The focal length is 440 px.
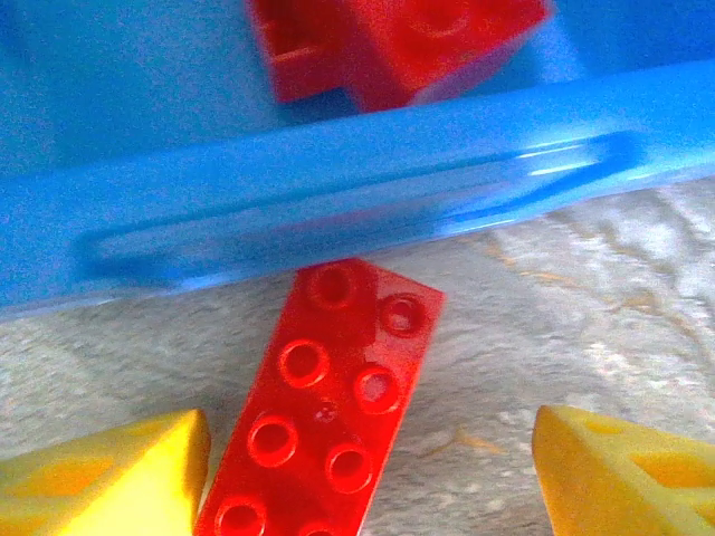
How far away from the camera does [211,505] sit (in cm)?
8.3

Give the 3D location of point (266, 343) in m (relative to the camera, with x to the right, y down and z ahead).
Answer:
(-0.024, 0.018, 0.108)

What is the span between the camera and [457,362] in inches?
4.45

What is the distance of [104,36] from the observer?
0.10 meters

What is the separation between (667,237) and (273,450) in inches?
4.69

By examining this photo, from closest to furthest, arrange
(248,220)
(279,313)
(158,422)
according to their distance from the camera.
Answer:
(248,220), (158,422), (279,313)

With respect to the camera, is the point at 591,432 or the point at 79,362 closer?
the point at 591,432

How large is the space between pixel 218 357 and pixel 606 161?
9.0 centimetres

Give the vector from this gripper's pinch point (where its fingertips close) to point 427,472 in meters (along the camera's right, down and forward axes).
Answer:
(0.015, 0.017, 0.017)

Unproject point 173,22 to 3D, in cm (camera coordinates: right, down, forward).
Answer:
(-4.6, -6.0, 10.6)

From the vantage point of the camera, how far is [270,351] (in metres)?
0.09

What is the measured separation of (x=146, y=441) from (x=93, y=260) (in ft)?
0.12

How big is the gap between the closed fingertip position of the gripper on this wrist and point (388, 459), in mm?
21

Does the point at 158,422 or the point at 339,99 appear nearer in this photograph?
the point at 158,422

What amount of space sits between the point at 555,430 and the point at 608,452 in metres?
0.01

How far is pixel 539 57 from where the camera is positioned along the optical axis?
4.53 inches

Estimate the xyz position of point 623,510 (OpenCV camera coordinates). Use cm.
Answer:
(3.7, 3.5, 6.2)

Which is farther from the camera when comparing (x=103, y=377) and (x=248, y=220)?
(x=103, y=377)

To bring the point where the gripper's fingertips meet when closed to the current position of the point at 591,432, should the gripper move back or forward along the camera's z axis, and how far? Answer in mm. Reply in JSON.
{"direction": "back", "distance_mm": 17}

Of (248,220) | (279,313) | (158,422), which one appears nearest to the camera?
(248,220)

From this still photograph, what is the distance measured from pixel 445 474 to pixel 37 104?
131 millimetres

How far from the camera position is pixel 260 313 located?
0.354 feet

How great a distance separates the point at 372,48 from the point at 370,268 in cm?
4.3

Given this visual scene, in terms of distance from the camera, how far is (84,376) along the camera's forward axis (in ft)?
0.33

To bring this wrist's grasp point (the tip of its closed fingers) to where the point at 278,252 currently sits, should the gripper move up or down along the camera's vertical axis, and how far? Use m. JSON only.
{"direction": "up", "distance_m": 0.038}

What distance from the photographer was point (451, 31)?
0.07 metres

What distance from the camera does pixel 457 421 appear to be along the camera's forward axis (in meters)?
0.11
